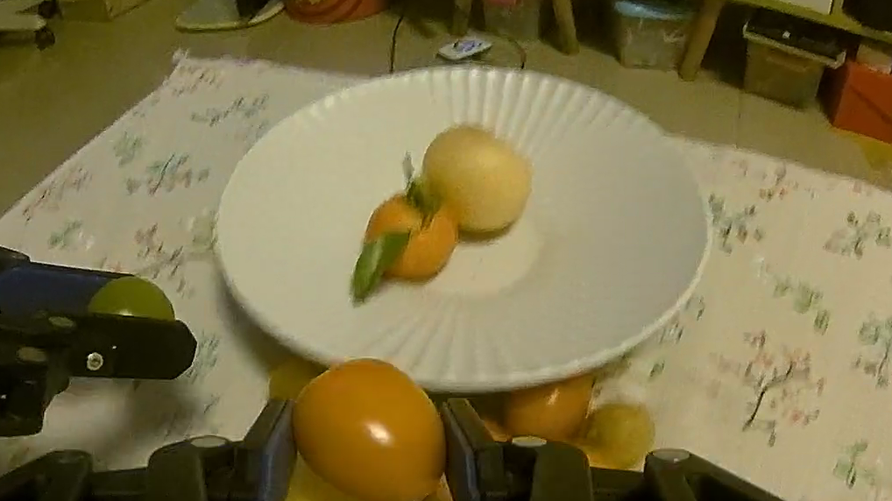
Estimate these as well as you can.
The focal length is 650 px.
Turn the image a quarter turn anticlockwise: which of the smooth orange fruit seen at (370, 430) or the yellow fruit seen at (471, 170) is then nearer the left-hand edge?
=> The yellow fruit
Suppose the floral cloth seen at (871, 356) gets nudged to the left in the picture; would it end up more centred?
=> Yes
